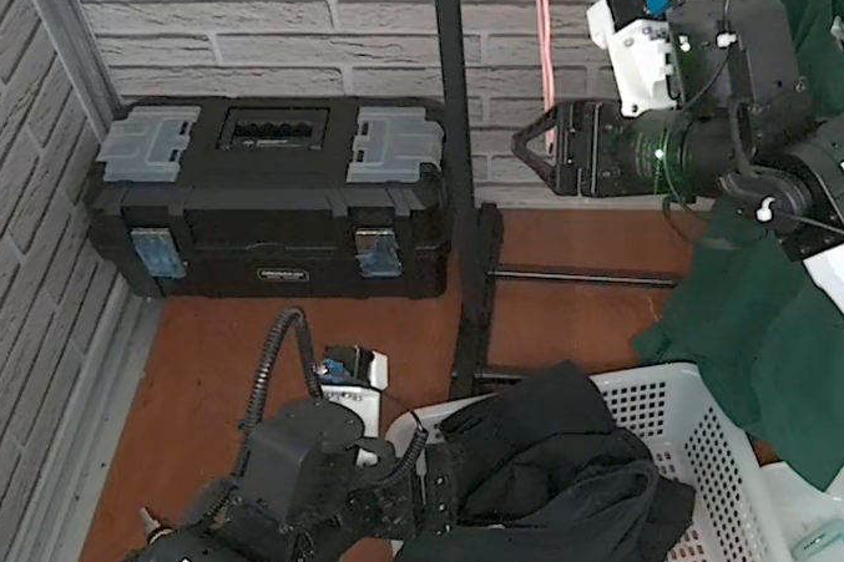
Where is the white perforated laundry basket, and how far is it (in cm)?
(726, 553), 90.3 cm
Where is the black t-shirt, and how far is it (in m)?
(554, 505), 0.777 m
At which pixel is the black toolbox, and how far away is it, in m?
(203, 197), 1.006 m
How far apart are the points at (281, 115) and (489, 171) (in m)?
0.28
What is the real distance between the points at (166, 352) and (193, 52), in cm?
36.3
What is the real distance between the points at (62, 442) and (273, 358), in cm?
65.0
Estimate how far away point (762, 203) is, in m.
0.51
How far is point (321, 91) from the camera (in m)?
1.13
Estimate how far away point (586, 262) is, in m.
1.18
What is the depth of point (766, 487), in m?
0.87
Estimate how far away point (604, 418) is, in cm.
94.8
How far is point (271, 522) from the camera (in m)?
0.55
